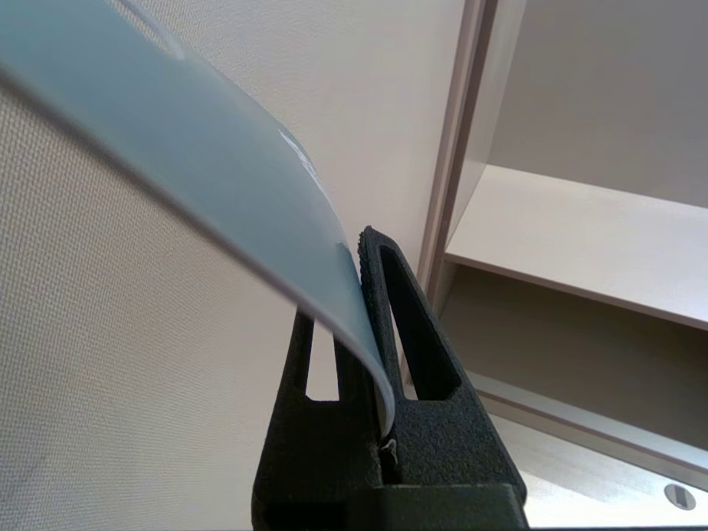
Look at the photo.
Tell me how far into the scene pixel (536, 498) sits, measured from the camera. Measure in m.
0.997
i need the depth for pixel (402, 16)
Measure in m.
0.447
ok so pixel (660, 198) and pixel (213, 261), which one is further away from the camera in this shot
pixel (660, 198)
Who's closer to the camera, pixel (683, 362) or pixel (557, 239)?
pixel (557, 239)
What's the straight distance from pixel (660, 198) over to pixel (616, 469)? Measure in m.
0.611
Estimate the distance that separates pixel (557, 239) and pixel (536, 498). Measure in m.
0.512
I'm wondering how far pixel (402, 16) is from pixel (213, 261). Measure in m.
0.324
